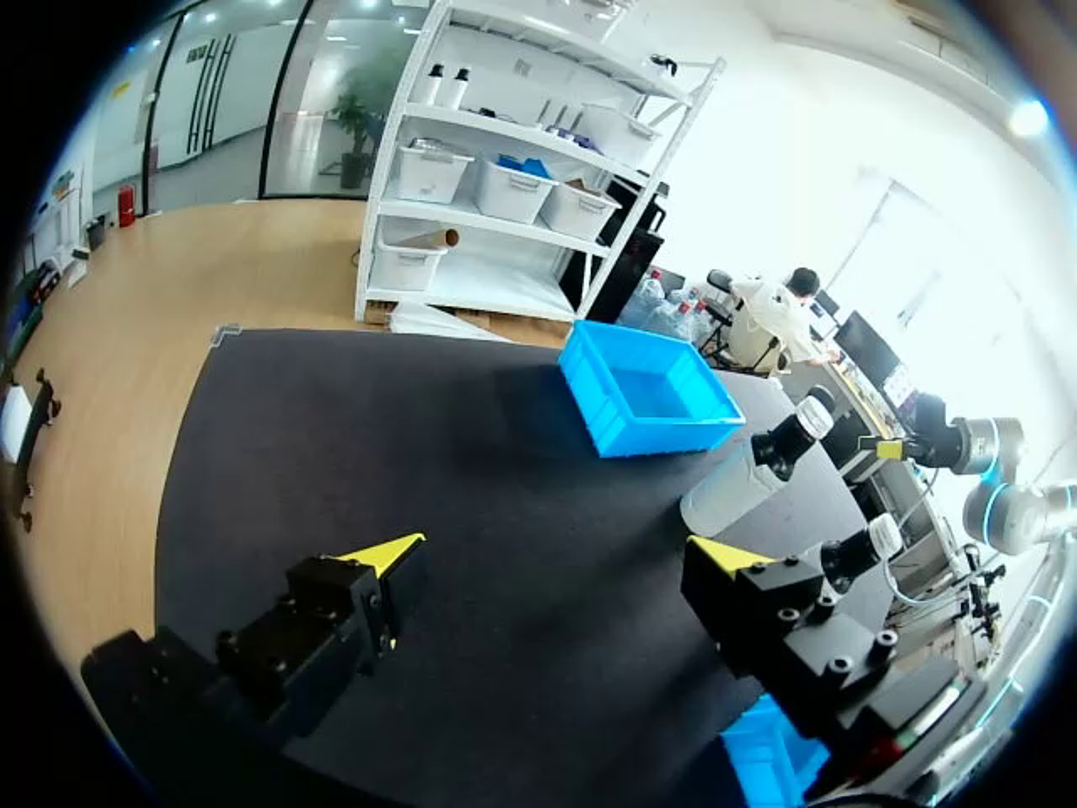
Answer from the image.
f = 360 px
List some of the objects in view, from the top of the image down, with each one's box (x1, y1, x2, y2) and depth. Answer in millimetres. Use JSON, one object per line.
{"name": "white metal shelf", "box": [404, 103, 648, 185], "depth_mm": 1066}
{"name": "white storage bin", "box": [577, 104, 660, 168], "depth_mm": 1129}
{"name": "white storage bin", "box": [399, 145, 475, 204], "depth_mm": 1068}
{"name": "white storage bin", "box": [476, 160, 557, 224], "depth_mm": 1190}
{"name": "white storage bin", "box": [542, 183, 621, 241], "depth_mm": 1327}
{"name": "white metal shelf", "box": [377, 183, 609, 258], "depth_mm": 1196}
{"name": "cardboard tube", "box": [392, 229, 459, 249], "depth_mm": 1300}
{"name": "white storage bin", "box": [370, 234, 448, 291], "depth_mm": 1296}
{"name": "white metal shelf", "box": [367, 251, 576, 322], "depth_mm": 1619}
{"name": "clear plastic bottle", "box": [616, 269, 665, 328], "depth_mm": 1951}
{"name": "clear plastic bottle", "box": [643, 301, 692, 340], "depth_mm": 1795}
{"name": "blue plastic bin", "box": [559, 322, 744, 458], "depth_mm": 514}
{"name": "white bottle", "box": [680, 397, 833, 537], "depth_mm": 303}

